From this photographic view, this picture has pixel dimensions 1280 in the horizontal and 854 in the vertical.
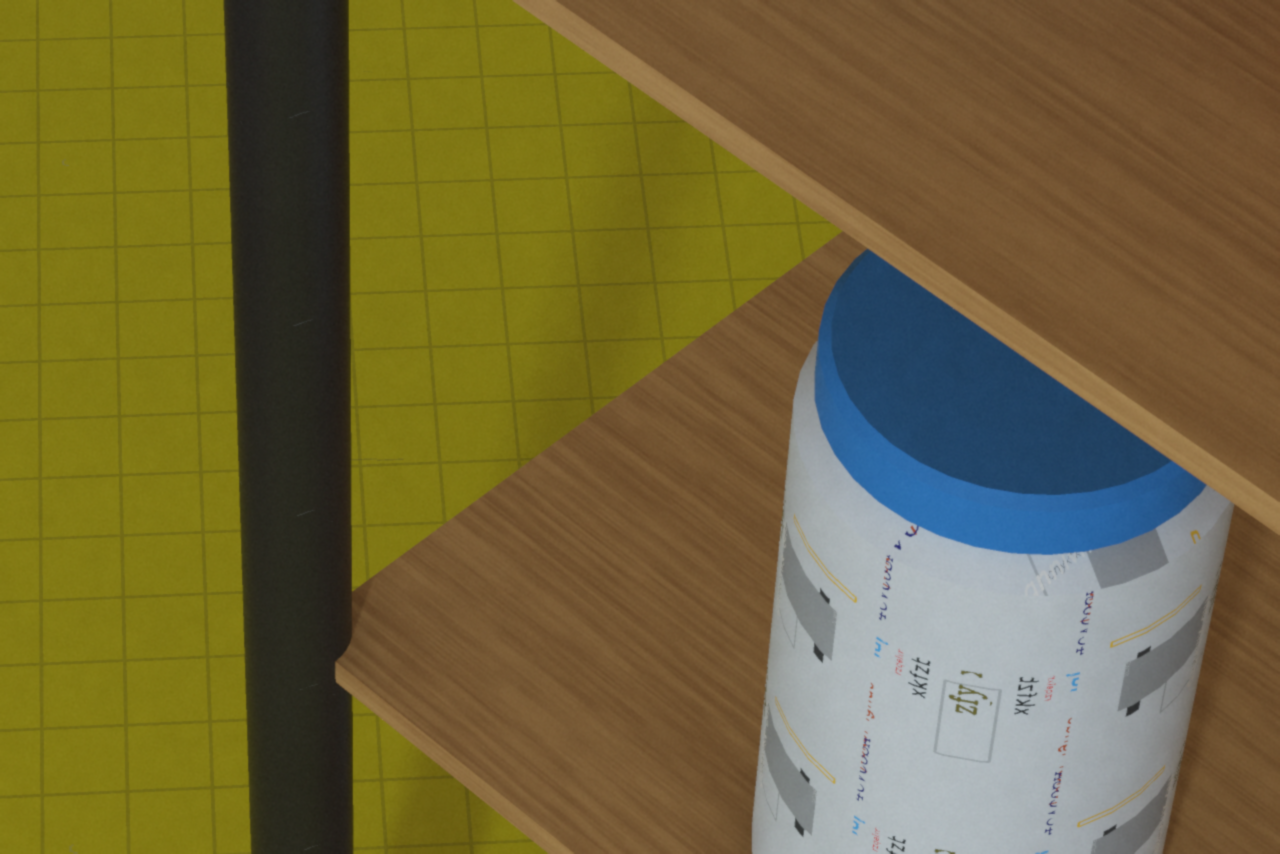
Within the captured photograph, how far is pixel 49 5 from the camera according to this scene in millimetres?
1391

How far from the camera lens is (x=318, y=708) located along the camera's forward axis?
3.113ft

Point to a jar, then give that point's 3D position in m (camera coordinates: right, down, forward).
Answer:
(973,600), at (0.057, 0.029, 0.796)

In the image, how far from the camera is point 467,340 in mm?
1306

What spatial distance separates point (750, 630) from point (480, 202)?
41.1 centimetres

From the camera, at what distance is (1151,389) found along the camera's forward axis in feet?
2.317

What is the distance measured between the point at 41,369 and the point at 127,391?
0.025m

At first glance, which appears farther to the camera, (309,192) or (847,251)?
(847,251)

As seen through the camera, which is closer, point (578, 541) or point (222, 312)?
point (578, 541)

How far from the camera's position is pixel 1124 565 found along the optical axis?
2.610 ft

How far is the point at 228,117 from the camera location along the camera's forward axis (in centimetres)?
83.6

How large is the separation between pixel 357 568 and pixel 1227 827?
1.247ft

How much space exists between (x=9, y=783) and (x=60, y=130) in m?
0.238

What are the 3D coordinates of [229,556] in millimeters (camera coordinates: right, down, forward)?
(-109, 35, 1250)

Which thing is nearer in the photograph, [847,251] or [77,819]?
[847,251]

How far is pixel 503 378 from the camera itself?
4.257 feet

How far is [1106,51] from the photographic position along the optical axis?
0.756 meters

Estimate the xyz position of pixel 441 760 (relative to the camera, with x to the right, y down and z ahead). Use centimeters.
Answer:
(-3.9, 6.6, 93.1)
